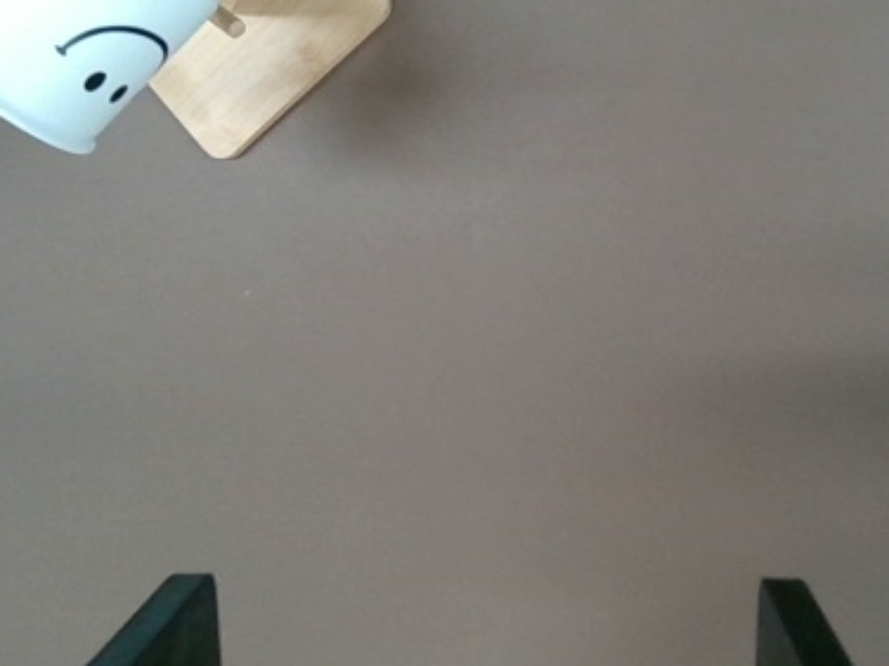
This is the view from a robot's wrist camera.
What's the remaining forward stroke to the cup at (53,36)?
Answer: 17 cm
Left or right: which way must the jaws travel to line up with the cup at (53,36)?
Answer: Left
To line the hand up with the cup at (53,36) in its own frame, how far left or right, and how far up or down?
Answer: Left: 16 cm, up: 13 cm
